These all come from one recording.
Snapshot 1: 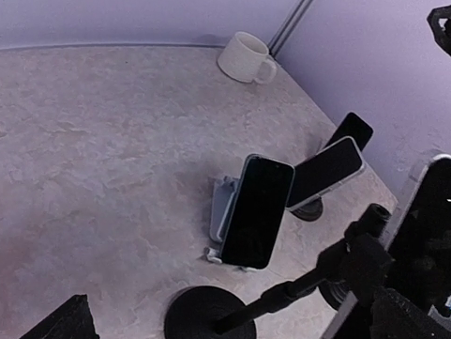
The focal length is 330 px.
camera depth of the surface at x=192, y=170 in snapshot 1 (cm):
51.2
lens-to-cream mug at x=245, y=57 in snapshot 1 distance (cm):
71.0
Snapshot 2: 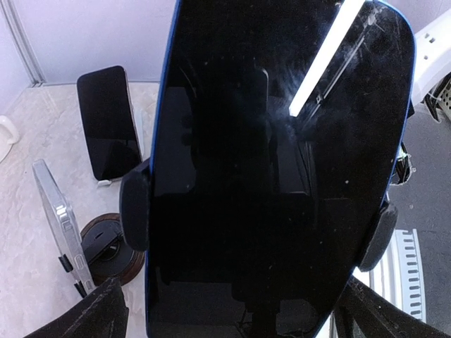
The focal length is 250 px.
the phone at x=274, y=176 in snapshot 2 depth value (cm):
6.6
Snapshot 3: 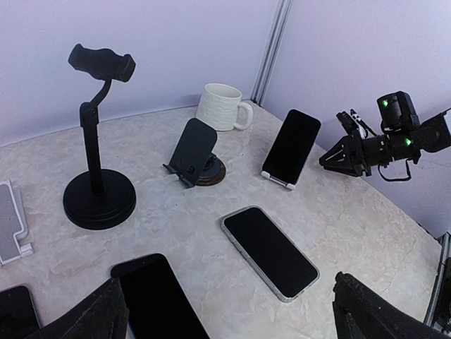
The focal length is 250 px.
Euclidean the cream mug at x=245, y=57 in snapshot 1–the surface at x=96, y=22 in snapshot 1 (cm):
33.2
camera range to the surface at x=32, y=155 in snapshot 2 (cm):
35.0
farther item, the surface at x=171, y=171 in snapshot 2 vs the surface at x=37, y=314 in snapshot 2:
surface at x=37, y=314 in snapshot 2
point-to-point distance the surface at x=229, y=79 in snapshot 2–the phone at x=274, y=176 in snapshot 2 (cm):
2.8
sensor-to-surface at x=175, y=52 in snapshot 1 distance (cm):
71.2
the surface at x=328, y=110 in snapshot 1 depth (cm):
93.6
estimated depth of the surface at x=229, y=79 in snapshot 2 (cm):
5.9
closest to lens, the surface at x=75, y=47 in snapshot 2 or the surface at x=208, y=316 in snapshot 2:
surface at x=208, y=316 in snapshot 2
